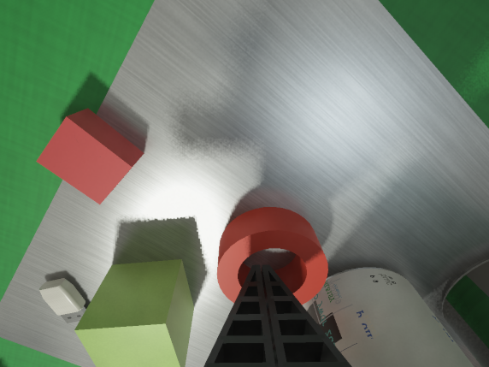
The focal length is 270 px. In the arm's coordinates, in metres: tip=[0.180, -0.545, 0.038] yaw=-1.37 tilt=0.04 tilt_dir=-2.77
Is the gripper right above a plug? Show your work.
Plug: pixel (63, 299)
Where the gripper would land: (258, 252)
Error right in the picture ≈ -0.108 m
Error up in the picture ≈ -0.025 m
Picture right, in the arm's axes = (cos(yaw), sin(yaw)) = (cos(-1.37), sin(-1.37)) = (0.199, -0.980)
Picture up, in the arm's axes = (-sin(yaw), cos(yaw)) = (0.980, 0.199)
Move = error right · picture right + error up · picture up = -0.108 · (0.199, -0.980) + (-0.025) · (0.980, 0.199) = (-0.046, 0.101) m
Target = tip + move = (0.180, -0.545) + (-0.046, 0.101) = (0.134, -0.444) m
Distance to move = √((-0.046)² + 0.101²) = 0.111 m
Lined up (within 0.02 m)? 0.111 ≥ 0.02, so no
